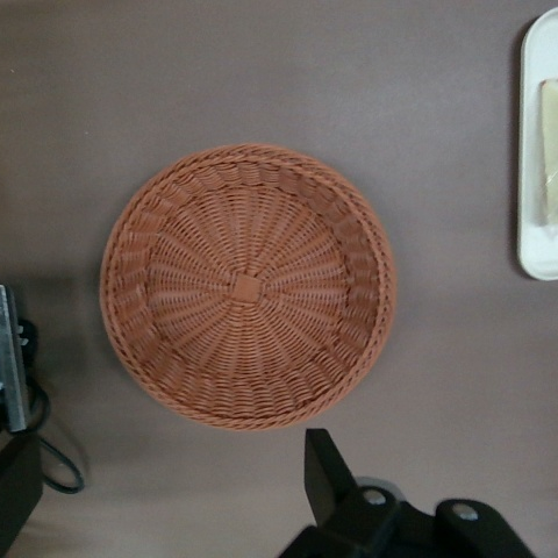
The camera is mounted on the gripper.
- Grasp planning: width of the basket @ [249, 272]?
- ~29.0 cm
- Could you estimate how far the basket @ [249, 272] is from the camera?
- ~48.6 cm
